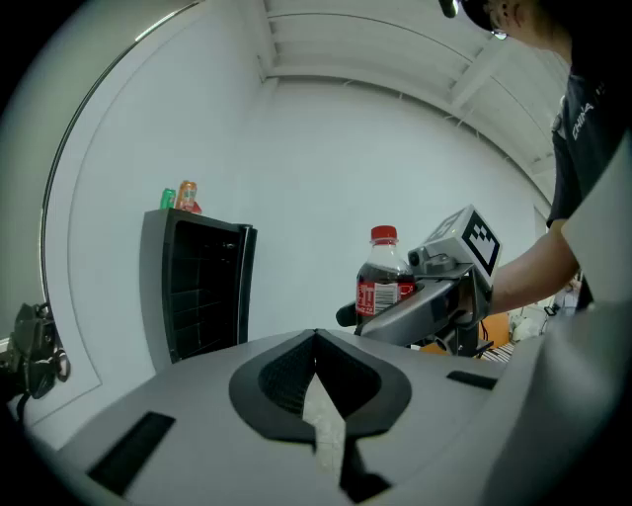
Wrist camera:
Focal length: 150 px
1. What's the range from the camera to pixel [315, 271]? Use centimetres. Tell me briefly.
From the viewpoint of this photo, pixel [315, 271] is 95.6 centimeters away.
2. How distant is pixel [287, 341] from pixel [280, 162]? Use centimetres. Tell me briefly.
The 3D distance between pixel [280, 162] and pixel [287, 341] comes to 117.5 centimeters.
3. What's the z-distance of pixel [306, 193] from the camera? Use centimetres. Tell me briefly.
From the viewpoint of this photo, pixel [306, 193] is 95.8 centimeters away.
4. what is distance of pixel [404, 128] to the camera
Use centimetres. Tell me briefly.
From where the picture was taken, pixel [404, 128] is about 84.8 centimeters away.
